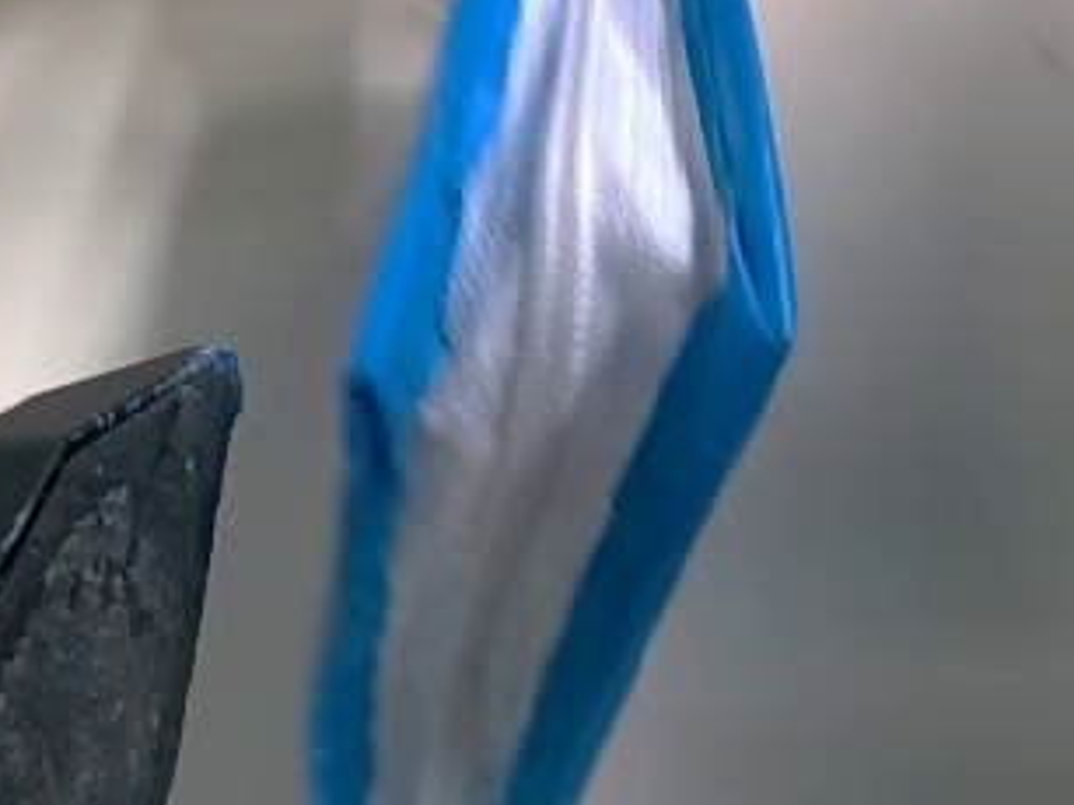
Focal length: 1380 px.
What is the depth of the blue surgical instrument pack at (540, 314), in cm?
11.3
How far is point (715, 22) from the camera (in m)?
0.14
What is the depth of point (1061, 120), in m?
0.25
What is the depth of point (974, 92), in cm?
25.7
